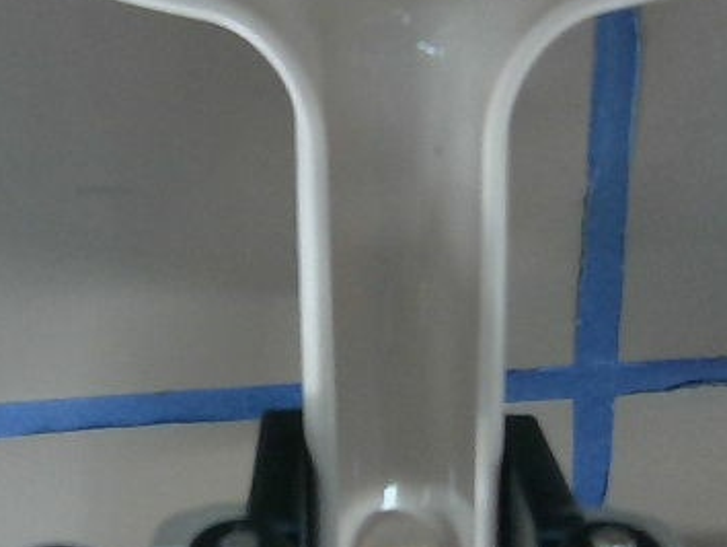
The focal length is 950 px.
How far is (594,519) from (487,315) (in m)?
0.04

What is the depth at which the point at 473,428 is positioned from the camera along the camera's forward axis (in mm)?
144

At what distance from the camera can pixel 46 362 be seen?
8.70 inches

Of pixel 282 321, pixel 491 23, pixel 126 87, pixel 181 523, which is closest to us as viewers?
pixel 181 523

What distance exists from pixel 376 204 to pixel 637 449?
0.13m

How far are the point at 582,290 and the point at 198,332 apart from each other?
9.0 centimetres

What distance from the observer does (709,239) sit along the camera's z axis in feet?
0.72

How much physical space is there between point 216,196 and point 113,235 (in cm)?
2.5

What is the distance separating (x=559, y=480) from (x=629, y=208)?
0.10 metres

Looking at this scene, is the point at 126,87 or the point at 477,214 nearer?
the point at 477,214

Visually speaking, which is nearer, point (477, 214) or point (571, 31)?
point (477, 214)

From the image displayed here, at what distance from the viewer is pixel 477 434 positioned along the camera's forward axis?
0.14 meters

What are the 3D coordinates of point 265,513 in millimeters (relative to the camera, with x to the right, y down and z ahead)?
(-13, 31, 123)

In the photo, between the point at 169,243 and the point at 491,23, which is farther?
the point at 169,243

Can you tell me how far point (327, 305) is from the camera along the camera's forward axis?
0.471ft

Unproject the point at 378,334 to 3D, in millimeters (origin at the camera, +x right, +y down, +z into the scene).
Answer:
(2, 9, 146)

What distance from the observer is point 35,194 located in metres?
0.21

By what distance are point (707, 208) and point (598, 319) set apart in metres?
0.04

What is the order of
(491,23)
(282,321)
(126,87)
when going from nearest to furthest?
(491,23) < (126,87) < (282,321)

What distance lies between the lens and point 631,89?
0.21 m

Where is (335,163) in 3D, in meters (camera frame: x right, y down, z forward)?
(-0.004, -0.016, 0.141)

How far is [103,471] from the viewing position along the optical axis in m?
0.23

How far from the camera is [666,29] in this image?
0.20 m
